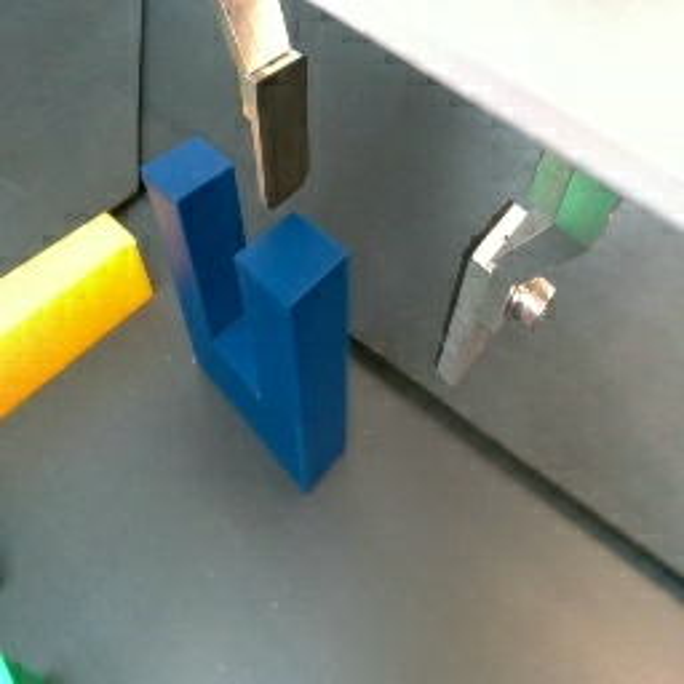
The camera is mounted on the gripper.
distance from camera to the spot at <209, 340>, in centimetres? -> About 22.0 cm.
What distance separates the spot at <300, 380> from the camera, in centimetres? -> Looks like 16.3 cm.
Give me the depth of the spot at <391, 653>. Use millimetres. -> I'd say 175 mm.
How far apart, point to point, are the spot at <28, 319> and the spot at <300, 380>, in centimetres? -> approx 17.2 cm
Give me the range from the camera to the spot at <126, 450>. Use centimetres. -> Around 22.6 cm.
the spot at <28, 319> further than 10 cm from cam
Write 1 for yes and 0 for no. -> 1
